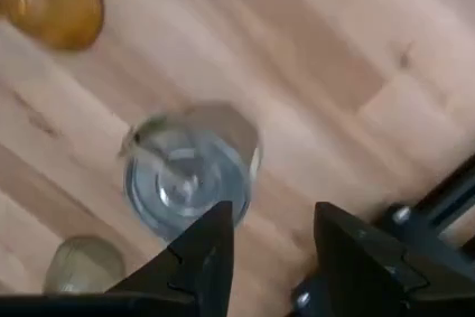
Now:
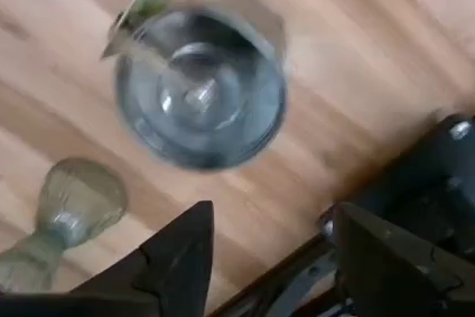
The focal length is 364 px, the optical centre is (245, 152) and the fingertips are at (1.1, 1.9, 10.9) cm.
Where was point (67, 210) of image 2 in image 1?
[72, 282]
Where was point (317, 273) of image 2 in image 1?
out of view
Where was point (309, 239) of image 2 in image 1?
[285, 314]
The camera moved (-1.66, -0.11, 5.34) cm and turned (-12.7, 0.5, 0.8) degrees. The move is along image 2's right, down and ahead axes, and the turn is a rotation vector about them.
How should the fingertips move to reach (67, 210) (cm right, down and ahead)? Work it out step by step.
In image 1: (72, 282)
Lens distortion: small, but the parallax is too slight for a reliable depth
Estimated depth ~ 27.4 cm
Right of the camera = (x - centre x) * depth / focal length = (67 - 245) * 27.4 / 364 = -13.4 cm
Down from the camera = (y - centre y) * depth / focal length = (210 - 152) * 27.4 / 364 = 4.4 cm
From the fingertips = (right, down, depth) - fingertips = (-13.4, 4.4, 27.4) - (1.1, 1.9, 10.9) = (-14.5, 2.5, 16.5) cm
Between the fingers? no
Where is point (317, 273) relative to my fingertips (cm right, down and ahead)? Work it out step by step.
In image 1: out of view, so can't triangulate
Estimated depth ~ 27.3 cm
Right of the camera = (x - centre x) * depth / focal length = (317 - 245) * 27.3 / 364 = 5.4 cm
Down from the camera = (y - centre y) * depth / focal length = (273 - 152) * 27.3 / 364 = 9.1 cm
From the fingertips = (right, down, depth) - fingertips = (5.4, 9.1, 27.3) - (1.1, 1.9, 10.9) = (4.3, 7.2, 16.4) cm
Between the fingers? no
